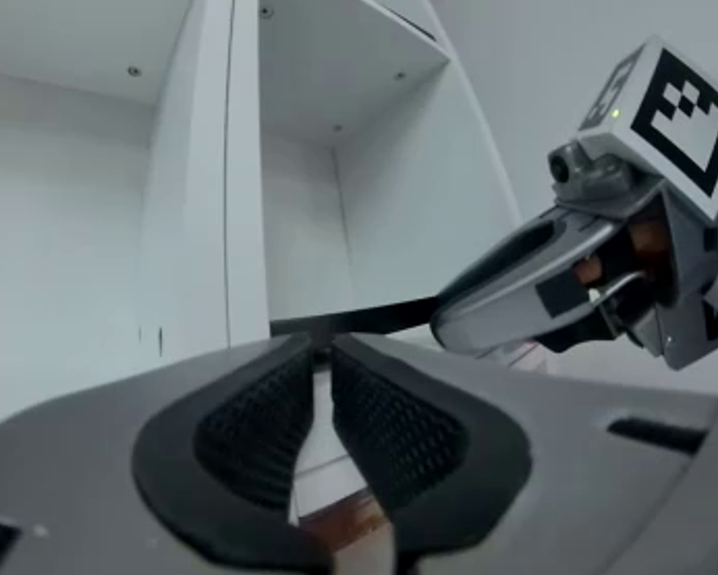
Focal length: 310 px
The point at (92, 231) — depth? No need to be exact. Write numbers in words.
twenty-five centimetres

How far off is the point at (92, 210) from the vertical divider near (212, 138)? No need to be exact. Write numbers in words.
twenty-five centimetres

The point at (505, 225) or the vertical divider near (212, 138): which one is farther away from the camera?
the point at (505, 225)

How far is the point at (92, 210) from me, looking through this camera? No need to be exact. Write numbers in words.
twenty-four centimetres

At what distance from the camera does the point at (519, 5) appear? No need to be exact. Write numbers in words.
forty-nine centimetres

